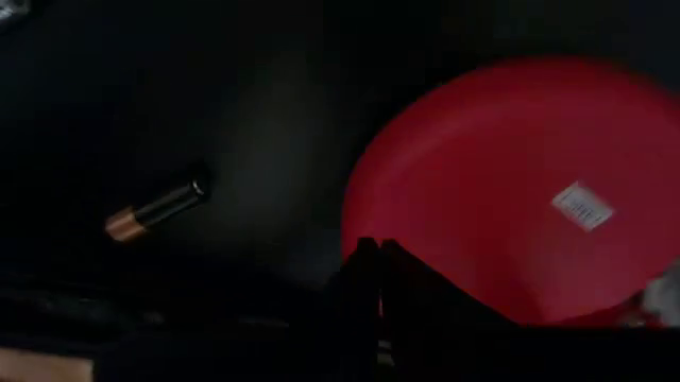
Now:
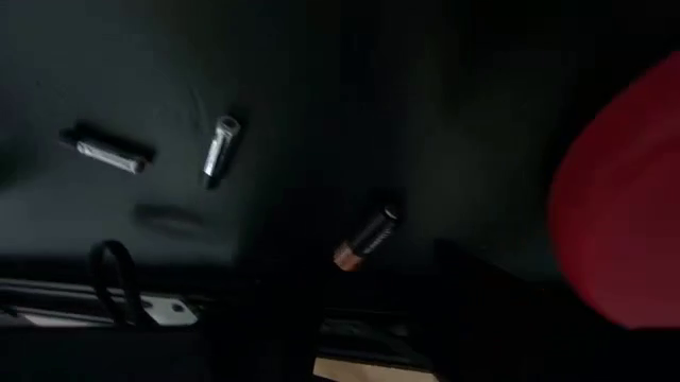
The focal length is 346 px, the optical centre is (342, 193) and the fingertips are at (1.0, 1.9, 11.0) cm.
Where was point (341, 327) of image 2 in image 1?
[70, 305]
